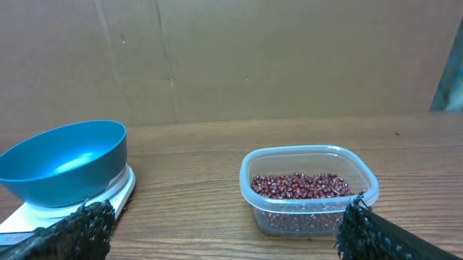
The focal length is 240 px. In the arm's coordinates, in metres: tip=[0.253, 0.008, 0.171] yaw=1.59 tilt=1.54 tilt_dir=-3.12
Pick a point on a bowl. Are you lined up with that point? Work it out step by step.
Bowl: pixel (307, 217)
Where the gripper would land, going straight down: below the picture
Gap right in the picture ≈ 0.077 m
Gap up in the picture ≈ 0.120 m
Picture right, in the arm's axes = (cos(yaw), sin(yaw)) = (cos(1.59), sin(1.59)) = (-0.019, 1.000)
Picture up, in the arm's axes = (-sin(yaw), cos(yaw)) = (-1.000, -0.019)
Move = gap right * picture right + gap up * picture up = 0.077 * (-0.019, 1.000) + 0.120 * (-1.000, -0.019) = (-0.121, 0.075) m
Target = tip + move = (0.253, 0.008) + (-0.121, 0.075) = (0.132, 0.083) m
Distance to move = sqrt((-0.121)^2 + 0.075^2) = 0.142 m
Lined up (within 0.02 m)? 0.142 >= 0.02, so no
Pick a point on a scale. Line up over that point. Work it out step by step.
Scale: pixel (32, 217)
Where the gripper would land, going straight down: below the picture
Gap right in the picture ≈ -0.284 m
Gap up in the picture ≈ 0.162 m
Picture right, in the arm's axes = (cos(yaw), sin(yaw)) = (cos(1.59), sin(1.59)) = (-0.019, 1.000)
Picture up, in the arm's axes = (-sin(yaw), cos(yaw)) = (-1.000, -0.019)
Move = gap right * picture right + gap up * picture up = -0.284 * (-0.019, 1.000) + 0.162 * (-1.000, -0.019) = (-0.157, -0.287) m
Target = tip + move = (0.253, 0.008) + (-0.157, -0.287) = (0.096, -0.279) m
Distance to move = sqrt((-0.157)^2 + (-0.287)^2) = 0.327 m
Lined up before the move (within 0.02 m)? 0.327 >= 0.02, so no
